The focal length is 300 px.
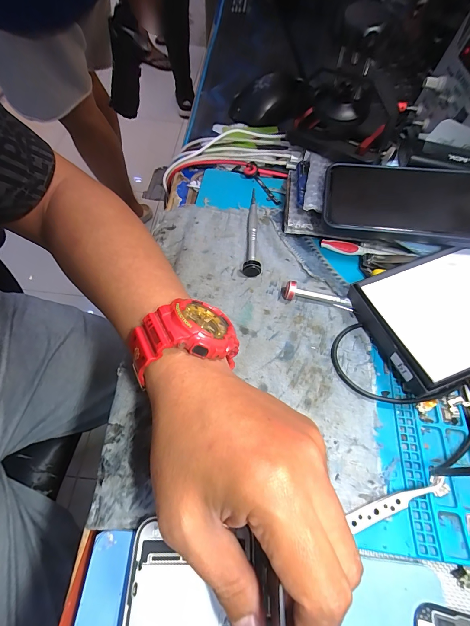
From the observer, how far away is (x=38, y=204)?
27.0cm

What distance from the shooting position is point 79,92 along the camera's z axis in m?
0.88

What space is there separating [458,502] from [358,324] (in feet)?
0.46

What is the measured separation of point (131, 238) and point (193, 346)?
120 mm

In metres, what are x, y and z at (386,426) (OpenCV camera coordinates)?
(0.114, 0.085, 0.227)

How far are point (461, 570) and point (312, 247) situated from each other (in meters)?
0.27

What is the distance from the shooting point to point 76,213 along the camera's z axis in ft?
0.83

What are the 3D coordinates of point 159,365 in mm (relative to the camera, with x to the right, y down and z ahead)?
(-45, 31, 182)

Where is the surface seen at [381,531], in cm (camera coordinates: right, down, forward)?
(9.5, 14.2, 19.6)

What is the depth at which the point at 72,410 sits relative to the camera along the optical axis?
0.47m

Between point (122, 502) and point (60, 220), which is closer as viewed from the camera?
point (122, 502)

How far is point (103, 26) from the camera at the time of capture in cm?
77.0

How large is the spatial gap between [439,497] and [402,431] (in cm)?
4.4

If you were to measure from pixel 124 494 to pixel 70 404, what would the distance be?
0.32 meters

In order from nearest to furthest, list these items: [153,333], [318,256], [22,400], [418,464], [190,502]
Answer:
[190,502] → [153,333] → [418,464] → [318,256] → [22,400]

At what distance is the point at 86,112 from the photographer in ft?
3.13

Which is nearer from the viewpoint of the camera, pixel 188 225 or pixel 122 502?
pixel 122 502

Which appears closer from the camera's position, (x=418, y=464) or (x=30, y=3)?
(x=418, y=464)

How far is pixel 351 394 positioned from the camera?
240mm

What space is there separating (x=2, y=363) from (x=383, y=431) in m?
0.46

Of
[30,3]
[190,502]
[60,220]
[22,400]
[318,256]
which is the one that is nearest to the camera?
[190,502]

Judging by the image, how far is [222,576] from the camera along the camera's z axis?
0.14 metres

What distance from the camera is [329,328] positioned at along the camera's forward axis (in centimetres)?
26.9
